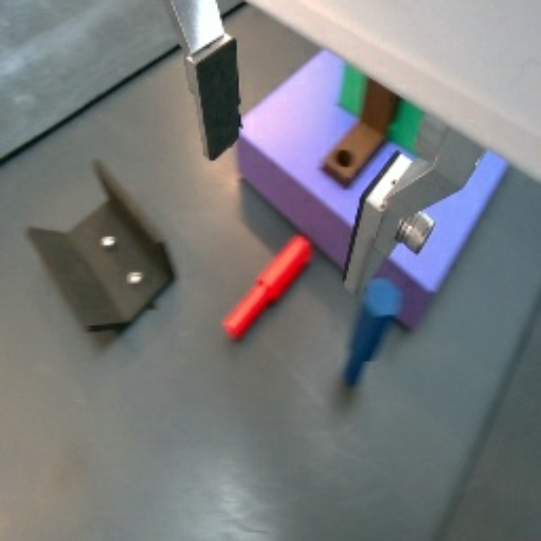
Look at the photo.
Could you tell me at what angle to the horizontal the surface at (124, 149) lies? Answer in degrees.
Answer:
0
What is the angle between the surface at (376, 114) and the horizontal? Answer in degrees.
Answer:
88
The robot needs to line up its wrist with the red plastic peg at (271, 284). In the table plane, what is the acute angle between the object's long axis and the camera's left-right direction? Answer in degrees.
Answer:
42
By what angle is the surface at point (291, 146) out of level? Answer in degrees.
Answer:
0
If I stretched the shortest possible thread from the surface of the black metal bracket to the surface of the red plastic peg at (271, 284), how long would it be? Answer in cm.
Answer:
6.7
